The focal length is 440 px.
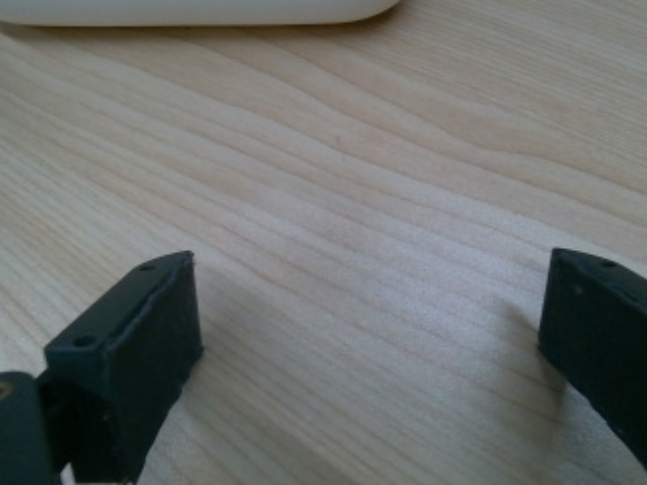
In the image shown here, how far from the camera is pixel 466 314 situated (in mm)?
105

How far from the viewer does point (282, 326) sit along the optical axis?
10.4cm

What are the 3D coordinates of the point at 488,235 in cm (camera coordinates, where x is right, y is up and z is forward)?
(4.3, 0.2, 11.5)

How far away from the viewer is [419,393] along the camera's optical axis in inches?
3.77

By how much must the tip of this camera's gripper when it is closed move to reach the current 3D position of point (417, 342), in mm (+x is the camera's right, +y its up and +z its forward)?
(11, -17, -11)

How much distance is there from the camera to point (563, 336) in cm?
8.0

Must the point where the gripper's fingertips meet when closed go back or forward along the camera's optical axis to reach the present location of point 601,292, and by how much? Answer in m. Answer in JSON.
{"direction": "back", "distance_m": 0.042}

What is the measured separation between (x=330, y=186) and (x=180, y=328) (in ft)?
0.197

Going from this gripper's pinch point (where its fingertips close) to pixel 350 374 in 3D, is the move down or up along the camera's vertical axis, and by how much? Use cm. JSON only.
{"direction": "down", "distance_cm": 2.3}

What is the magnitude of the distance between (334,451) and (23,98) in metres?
0.145

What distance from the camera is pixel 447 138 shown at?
0.432ft

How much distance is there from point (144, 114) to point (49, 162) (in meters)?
0.031

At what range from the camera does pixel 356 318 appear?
0.105 meters

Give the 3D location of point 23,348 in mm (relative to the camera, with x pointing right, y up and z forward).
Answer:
(-70, -25, 103)

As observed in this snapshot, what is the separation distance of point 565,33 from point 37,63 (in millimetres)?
186

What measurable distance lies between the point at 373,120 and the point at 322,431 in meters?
0.090

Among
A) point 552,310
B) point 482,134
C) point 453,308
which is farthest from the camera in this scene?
point 482,134

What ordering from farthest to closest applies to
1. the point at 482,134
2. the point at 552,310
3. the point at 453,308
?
the point at 482,134, the point at 453,308, the point at 552,310

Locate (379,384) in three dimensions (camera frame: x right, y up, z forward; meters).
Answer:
(0.012, -0.032, 0.097)

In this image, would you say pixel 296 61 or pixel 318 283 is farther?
pixel 296 61

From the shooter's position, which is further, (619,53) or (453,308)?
(619,53)

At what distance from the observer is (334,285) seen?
0.357ft

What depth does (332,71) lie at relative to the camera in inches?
5.79

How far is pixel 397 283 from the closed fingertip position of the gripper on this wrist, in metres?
0.009

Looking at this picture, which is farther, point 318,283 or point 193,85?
point 193,85

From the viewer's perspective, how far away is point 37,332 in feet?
0.342

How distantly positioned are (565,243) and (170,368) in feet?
0.326
